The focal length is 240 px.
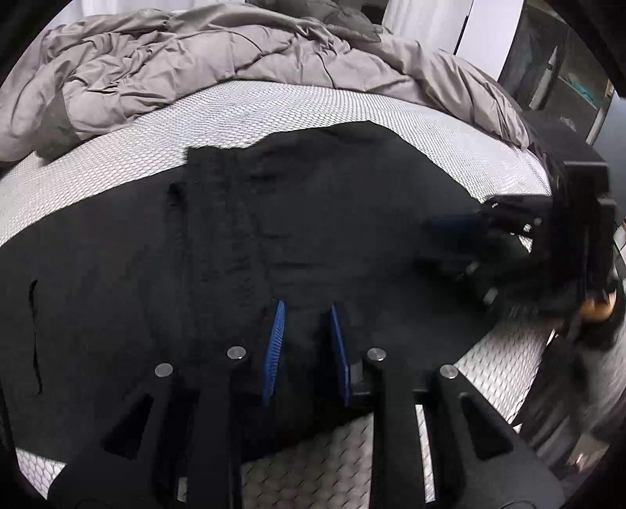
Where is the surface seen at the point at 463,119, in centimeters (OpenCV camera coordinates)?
(53.0, -43.1, 59.8)

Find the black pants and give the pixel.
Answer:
(313,219)

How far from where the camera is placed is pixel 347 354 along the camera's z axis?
8.2cm

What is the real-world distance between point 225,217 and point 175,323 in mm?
86

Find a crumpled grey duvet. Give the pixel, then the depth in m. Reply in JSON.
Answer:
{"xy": [219, 55], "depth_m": 0.401}

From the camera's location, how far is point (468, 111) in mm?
563

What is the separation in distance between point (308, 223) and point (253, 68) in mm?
518

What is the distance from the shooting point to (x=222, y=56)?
1.332 ft

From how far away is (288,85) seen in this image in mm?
474

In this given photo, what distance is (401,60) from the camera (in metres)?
0.517

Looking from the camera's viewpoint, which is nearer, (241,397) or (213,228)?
(241,397)

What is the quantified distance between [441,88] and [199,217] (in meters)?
0.789

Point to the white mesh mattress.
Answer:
(274, 106)

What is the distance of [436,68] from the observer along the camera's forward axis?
1.692ft

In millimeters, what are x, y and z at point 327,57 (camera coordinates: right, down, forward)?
(57, -501, 488)

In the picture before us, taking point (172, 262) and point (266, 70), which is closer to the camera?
point (172, 262)

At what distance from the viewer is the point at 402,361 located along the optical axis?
7.4cm

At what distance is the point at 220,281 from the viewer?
0.146 meters

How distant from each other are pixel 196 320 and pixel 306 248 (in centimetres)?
9.0

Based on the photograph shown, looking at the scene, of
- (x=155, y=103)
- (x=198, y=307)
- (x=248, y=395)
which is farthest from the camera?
(x=155, y=103)
